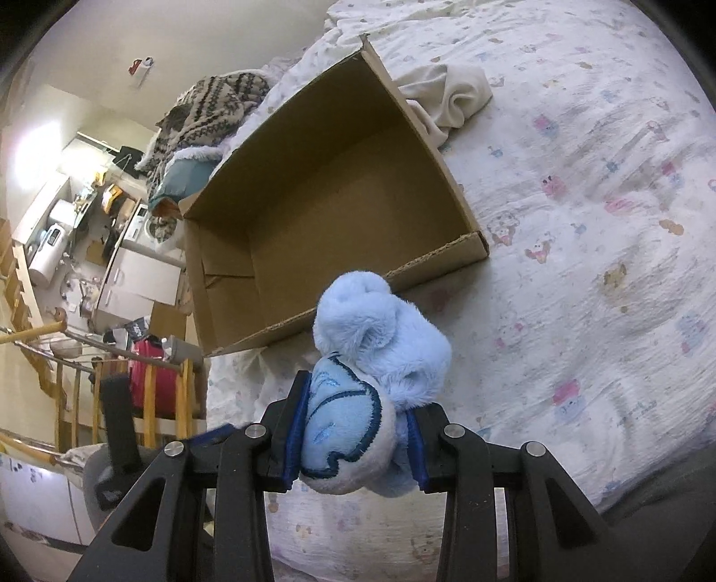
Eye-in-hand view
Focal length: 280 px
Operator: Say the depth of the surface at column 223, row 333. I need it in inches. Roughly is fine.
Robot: 12 in
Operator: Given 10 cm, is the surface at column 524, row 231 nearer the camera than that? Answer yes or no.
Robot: No
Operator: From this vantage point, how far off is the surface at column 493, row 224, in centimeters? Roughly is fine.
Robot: 21 cm
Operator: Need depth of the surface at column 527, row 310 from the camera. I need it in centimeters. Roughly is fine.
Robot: 16 cm
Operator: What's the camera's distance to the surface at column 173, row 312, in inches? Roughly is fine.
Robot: 79 in
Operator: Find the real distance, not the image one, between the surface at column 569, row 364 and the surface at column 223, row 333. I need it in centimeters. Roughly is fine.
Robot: 33 cm
